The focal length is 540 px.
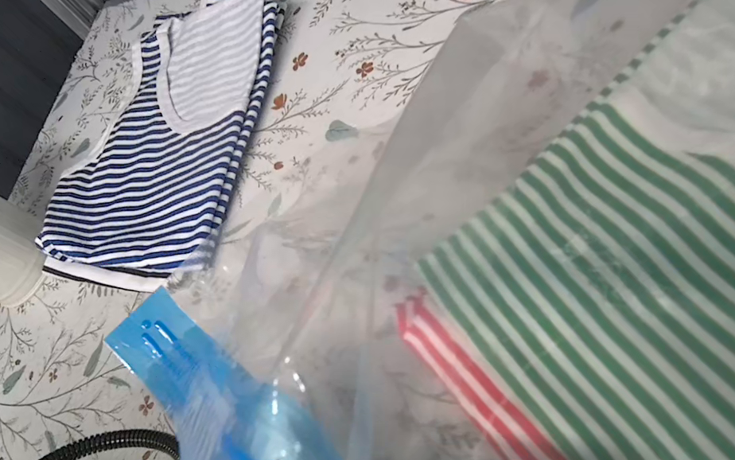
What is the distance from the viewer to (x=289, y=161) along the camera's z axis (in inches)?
17.06

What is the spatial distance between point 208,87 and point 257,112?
0.070 metres

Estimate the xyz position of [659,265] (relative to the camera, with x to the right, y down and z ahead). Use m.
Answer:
(0.117, 0.015, 0.223)

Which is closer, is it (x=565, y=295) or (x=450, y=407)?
(x=565, y=295)

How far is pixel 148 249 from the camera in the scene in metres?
0.423

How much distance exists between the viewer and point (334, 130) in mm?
426

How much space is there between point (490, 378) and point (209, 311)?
0.232 m

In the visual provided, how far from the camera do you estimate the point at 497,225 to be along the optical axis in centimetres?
26.0

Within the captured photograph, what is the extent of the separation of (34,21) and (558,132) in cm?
73.2

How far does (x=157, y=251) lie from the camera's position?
0.419 meters

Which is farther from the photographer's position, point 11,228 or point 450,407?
point 11,228

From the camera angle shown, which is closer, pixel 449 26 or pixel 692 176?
pixel 692 176

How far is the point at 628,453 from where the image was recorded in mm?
206

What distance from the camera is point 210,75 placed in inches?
19.93

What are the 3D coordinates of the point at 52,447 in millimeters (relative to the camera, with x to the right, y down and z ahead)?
(-257, 165, 405)

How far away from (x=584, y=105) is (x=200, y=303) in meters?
0.287

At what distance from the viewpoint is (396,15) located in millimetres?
453

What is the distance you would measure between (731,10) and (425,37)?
0.702 ft

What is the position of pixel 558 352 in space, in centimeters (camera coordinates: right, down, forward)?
(8.0, 4.9, 22.8)

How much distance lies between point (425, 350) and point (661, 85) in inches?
5.96

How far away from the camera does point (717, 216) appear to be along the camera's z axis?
221 mm

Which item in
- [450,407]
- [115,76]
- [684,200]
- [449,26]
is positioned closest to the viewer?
[684,200]

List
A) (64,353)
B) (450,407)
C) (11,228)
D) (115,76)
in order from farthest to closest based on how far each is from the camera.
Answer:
(115,76) > (11,228) > (64,353) > (450,407)
